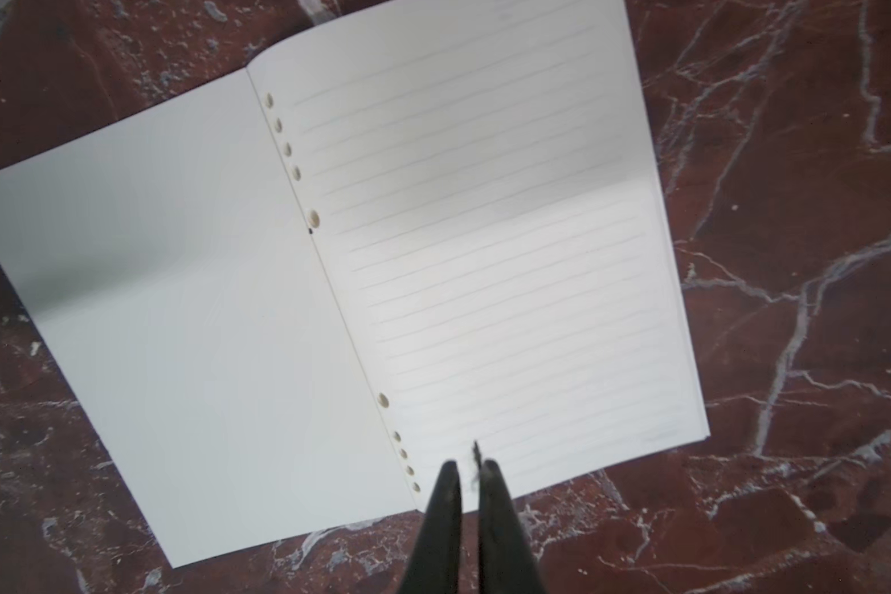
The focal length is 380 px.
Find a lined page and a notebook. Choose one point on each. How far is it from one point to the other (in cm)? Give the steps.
Lined page: pixel (455, 108), depth ≈ 15.9 cm
Notebook: pixel (345, 268), depth ≈ 17.7 cm
Difference in the image plane ≈ 8.0 cm
Depth difference = 17.7 − 15.9 = 1.8 cm
Straight-line distance = √(difference in the image plane² + depth difference²) = √(8.0² + 1.8²) = 8.2 cm
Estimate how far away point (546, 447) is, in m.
0.20
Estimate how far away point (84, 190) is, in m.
0.17
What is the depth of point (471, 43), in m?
0.15
